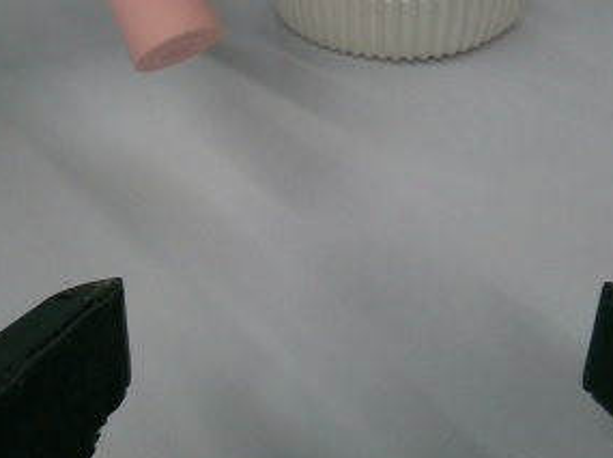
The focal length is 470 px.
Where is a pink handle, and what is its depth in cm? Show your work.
Location: (168, 26)
Opposite edges: (123, 35), (220, 35)
Size in pixels = 220 - 123 = 97 px
Physical size ≈ 2.9 cm
Depth = focal length * physical size / size in pixels = 470 * 2.9 / 97 = 14.1 cm
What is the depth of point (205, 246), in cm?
17.6
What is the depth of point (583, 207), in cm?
16.6
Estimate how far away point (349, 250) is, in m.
0.166
